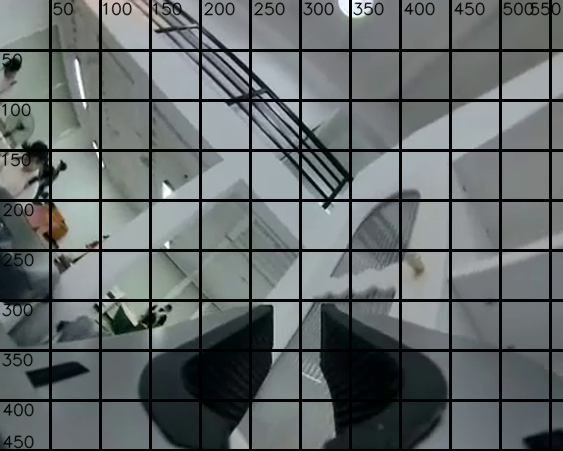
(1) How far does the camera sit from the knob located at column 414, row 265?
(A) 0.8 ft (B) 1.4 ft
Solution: (A)
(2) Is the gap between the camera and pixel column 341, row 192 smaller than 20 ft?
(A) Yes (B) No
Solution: (A)
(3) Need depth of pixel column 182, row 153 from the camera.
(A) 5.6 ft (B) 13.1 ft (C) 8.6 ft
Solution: (C)
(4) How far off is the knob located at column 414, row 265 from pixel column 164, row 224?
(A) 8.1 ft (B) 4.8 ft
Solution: (B)
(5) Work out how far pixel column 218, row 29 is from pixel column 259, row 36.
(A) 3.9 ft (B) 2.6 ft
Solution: (B)
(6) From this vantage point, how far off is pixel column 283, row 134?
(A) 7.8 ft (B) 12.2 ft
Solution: (A)
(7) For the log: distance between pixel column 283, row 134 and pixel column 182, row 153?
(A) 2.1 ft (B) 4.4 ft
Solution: (B)
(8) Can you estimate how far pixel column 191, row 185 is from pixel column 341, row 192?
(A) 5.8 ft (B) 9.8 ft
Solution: (A)
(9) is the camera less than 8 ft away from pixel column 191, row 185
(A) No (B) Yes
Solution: (B)
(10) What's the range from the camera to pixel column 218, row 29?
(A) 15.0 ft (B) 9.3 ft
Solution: (B)
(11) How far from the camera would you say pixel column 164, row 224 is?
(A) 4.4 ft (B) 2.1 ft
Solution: (A)
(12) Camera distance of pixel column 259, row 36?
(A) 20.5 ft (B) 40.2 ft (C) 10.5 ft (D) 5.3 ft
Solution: (C)
